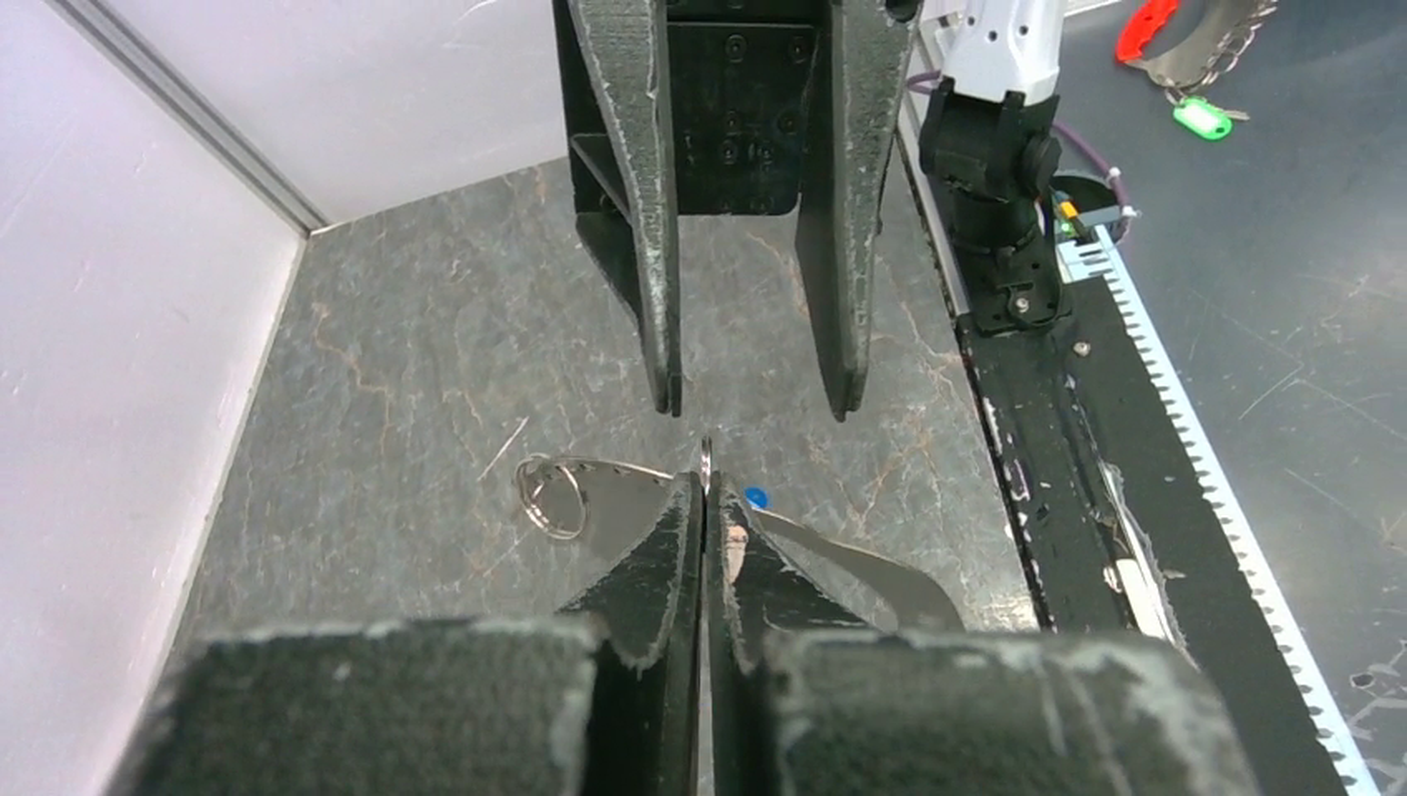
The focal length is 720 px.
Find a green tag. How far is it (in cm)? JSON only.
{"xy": [1198, 115], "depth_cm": 58.9}
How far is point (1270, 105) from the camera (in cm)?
58.1
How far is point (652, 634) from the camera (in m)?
0.074
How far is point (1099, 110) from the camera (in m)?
0.631
